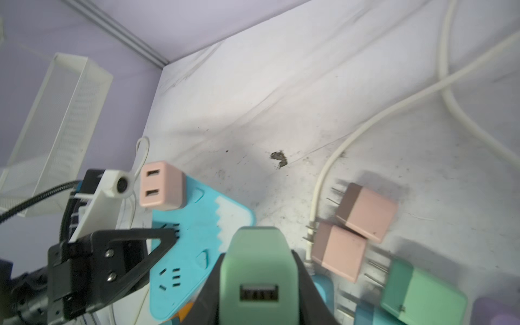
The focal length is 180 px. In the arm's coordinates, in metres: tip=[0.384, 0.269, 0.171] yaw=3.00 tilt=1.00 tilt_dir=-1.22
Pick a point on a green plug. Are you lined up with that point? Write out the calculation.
Green plug: at (259, 269)
Spot straight below the gripper: (327, 246)
Gap right in the picture ≈ 0.025 m (measured parallel to the ground, though from here the point appears left of the landing spot)
Gap up in the picture ≈ 0.003 m
Picture right, in the arm's axes = (cos(yaw), sin(yaw)) = (cos(3.00), sin(3.00)) = (-0.990, 0.141)
Picture up, in the arm's axes = (-sin(yaw), cos(yaw)) = (-0.141, -0.990)
Move = gap right * picture right + gap up * picture up = 0.025 * (-0.990, 0.141) + 0.003 * (-0.141, -0.990) = (-0.025, 0.001) m
Goal = tip + move = (0.384, 0.269) + (-0.025, 0.001) = (0.359, 0.270) m
Length of the move = sqrt((-0.025)^2 + 0.001^2) = 0.025 m
Lined up (within 0.02 m)? 0.025 >= 0.02, so no
